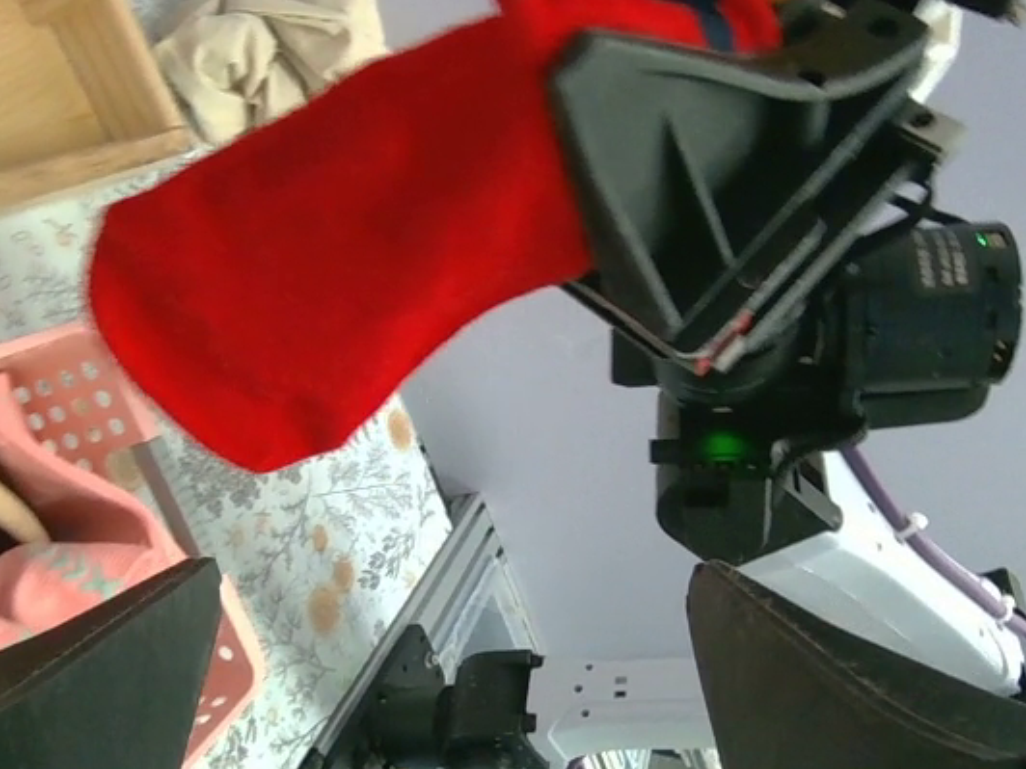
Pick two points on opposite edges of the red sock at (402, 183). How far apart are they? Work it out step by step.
Real size: about 5.7 cm
Edges: (345, 80), (475, 314)
Size in the image = sqrt((475 - 345)^2 + (314 - 80)^2) = 268 px
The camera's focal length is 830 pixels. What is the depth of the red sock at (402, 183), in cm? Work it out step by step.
Depth = focal length * real size / size in the image = 830 * 5.7 / 268 = 17.7 cm
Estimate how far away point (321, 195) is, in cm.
16.5
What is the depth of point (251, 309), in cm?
18.0
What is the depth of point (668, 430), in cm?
35.4
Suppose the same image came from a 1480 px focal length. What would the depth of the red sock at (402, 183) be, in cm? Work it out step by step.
Depth = focal length * real size / size in the image = 1480 * 5.7 / 268 = 31.5 cm
